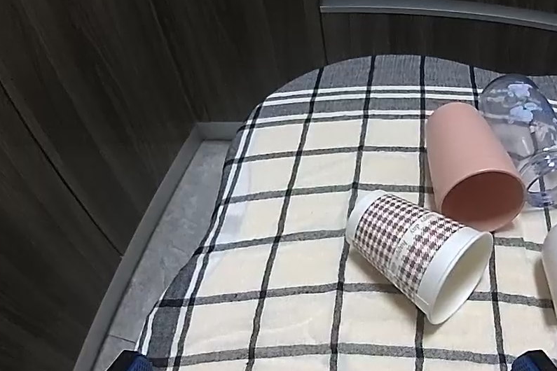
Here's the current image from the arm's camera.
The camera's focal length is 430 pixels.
[request] I want a half-size crop that excludes the pink cup located at [478, 188]. Which half do I discard, left or right?
[A] left
[B] right
[reply] B
[request] If this photo were turned upside down, which would then appear lower in it: the pink cup located at [478, 188] or the paper cup located at [432, 257]?
[A] the pink cup
[B] the paper cup
[reply] A
[request] To reach the pink cup located at [478, 188] from the image centre, should the gripper move towards or away from the image's right edge?
[A] away from
[B] towards
[reply] B
